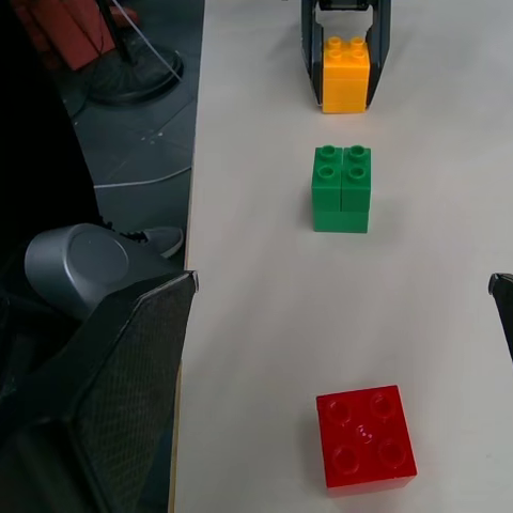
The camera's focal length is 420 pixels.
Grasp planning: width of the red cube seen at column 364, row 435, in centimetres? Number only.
3.0

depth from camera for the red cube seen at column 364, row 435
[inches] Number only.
5.7

